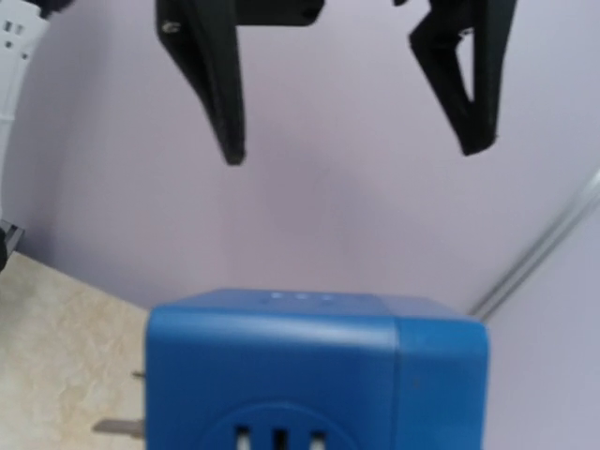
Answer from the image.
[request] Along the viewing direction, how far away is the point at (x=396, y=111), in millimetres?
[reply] 630 millimetres
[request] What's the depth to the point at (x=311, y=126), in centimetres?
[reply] 62.3 centimetres
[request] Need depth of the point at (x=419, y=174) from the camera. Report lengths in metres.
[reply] 0.686 metres
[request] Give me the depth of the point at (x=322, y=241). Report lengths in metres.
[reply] 0.718 metres
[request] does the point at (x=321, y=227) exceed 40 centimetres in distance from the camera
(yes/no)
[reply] yes
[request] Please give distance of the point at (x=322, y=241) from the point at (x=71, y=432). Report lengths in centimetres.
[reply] 43.0 centimetres
